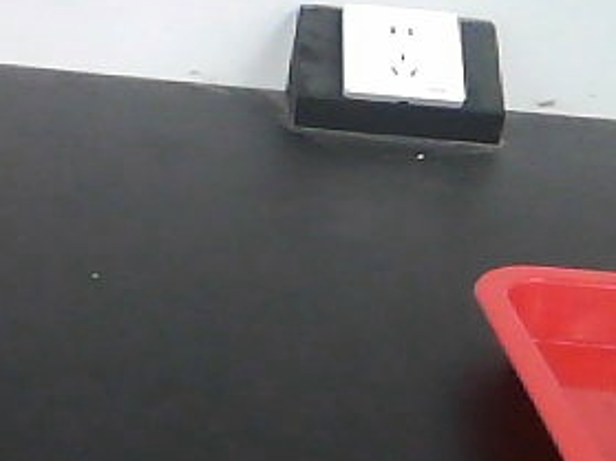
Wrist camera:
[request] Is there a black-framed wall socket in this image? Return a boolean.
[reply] True
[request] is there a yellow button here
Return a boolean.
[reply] False
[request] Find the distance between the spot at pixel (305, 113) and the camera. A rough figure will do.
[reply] 78 centimetres
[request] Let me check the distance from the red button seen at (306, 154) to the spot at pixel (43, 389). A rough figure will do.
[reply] No red button in this image
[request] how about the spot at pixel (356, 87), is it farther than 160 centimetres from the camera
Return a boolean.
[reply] False
